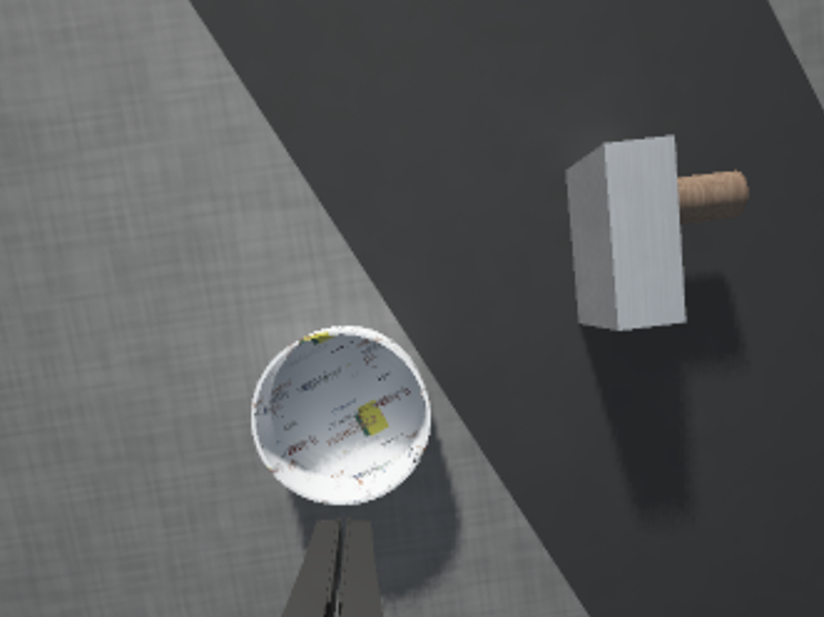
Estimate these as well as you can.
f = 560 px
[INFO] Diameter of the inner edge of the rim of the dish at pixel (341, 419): 0.086 m
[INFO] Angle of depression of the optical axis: 88°
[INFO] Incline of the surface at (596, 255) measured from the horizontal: 90°
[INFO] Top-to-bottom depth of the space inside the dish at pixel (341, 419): 0.033 m
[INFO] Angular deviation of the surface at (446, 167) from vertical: 90°
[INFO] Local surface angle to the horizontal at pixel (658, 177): 0°
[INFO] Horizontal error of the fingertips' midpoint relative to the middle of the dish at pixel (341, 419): 0.028 m
